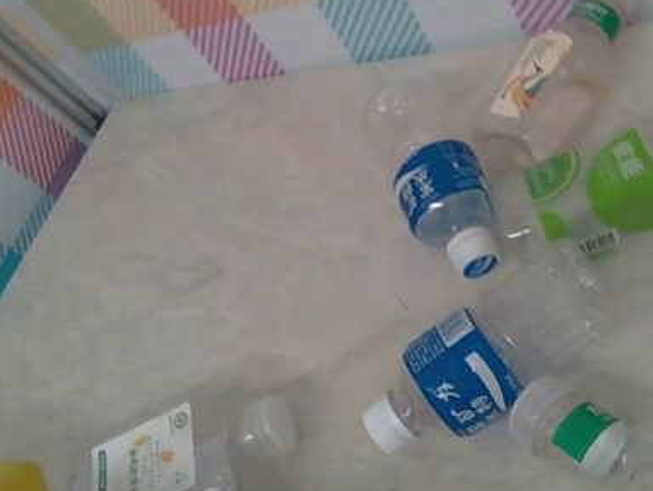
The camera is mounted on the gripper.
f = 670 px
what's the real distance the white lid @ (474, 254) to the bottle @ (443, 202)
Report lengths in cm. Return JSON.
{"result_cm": 3.9}
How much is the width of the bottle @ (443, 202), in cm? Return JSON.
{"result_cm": 6.1}
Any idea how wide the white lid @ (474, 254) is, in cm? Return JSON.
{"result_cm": 3.0}
